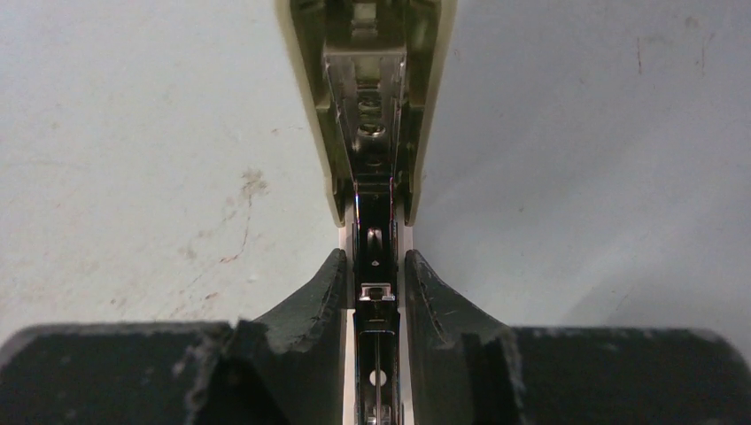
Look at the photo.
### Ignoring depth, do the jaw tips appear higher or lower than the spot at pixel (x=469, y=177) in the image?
Lower.

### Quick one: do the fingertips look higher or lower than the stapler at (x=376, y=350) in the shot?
Higher.

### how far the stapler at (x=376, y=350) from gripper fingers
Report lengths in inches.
~1.4 inches.

